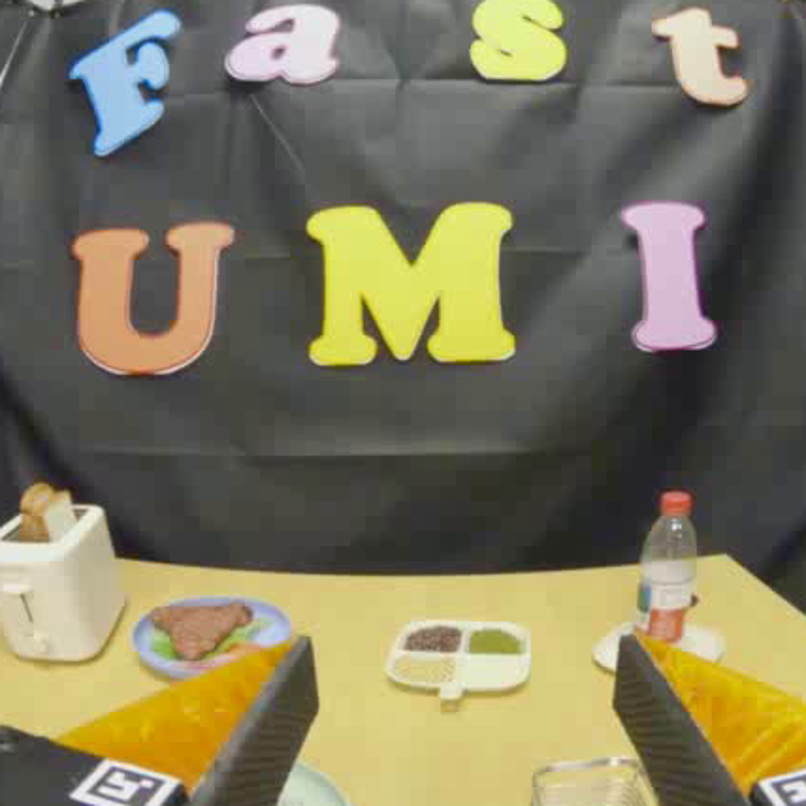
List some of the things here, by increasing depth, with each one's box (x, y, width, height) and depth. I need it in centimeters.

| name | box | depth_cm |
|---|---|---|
| white divided sauce dish | [386, 618, 145, 88] | 58.7 |
| plastic bottle | [638, 492, 59, 150] | 59.3 |
| brown steak | [153, 603, 99, 58] | 60.7 |
| colorful foam letter | [70, 9, 111, 147] | 87.7 |
| colorful foam letter | [226, 6, 113, 79] | 91.7 |
| colorful foam letter | [72, 222, 163, 153] | 93.4 |
| colorful foam letter | [652, 8, 98, 99] | 95.1 |
| colorful foam letter | [307, 203, 209, 164] | 100.6 |
| colorful foam letter | [621, 202, 95, 150] | 102.1 |

